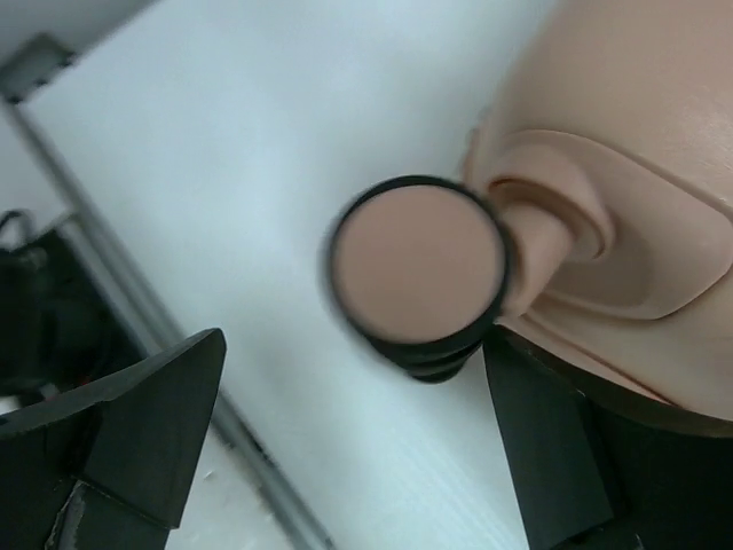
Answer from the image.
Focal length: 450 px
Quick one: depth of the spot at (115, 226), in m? approximately 0.392 m
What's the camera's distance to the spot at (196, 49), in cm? approximately 42.3 cm
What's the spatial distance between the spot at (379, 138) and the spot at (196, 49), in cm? approximately 20.2 cm
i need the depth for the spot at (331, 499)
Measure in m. approximately 0.323 m
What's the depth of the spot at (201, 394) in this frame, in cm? approximately 12.9 cm
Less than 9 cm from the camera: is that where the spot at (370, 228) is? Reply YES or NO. NO
